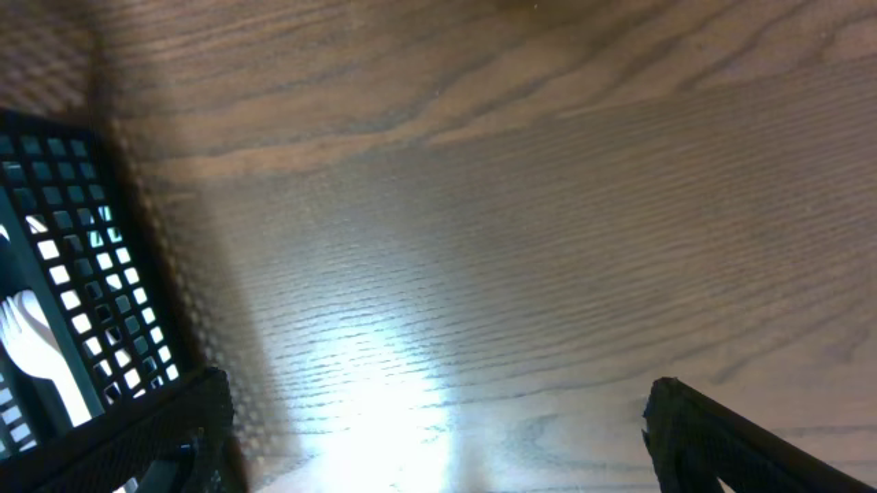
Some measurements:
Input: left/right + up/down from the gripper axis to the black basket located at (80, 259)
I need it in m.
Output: left by 0.172 m, down by 0.024 m
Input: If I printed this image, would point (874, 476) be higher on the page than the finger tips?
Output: no
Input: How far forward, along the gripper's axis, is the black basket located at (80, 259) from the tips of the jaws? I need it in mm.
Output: 118 mm
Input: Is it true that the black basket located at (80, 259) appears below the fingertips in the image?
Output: no
